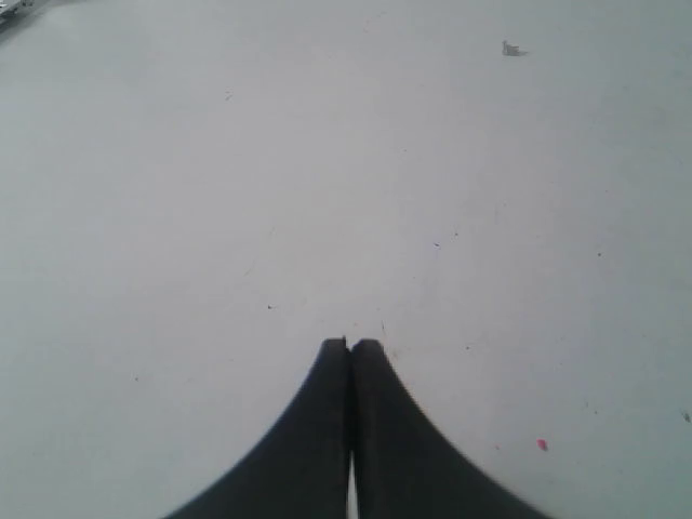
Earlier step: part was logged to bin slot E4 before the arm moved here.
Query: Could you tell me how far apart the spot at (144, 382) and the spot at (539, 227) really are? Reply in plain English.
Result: As the crow flies, the spot at (144, 382) to the spot at (539, 227) is 9.5 inches.
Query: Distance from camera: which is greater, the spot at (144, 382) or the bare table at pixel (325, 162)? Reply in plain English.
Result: As for the spot at (144, 382) and the bare table at pixel (325, 162), the farther away is the bare table at pixel (325, 162).
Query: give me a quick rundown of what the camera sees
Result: A pale, mostly empty surface fills the view, with a few small marks on it. Dark gripper fingers come in from the bottom edge, and a bit of something is cut off at the top left corner.
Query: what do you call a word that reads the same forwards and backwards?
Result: A palindrome
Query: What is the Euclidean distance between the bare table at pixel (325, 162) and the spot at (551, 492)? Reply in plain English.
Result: The distance separating the bare table at pixel (325, 162) and the spot at (551, 492) is roughly 10.3 inches.
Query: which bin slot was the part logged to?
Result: The part was logged to bin slot E4.
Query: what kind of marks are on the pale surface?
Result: It has scattered small dark specks and scuffs, plus a small reddish spot.
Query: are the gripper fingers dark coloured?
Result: Yes, they're dark.
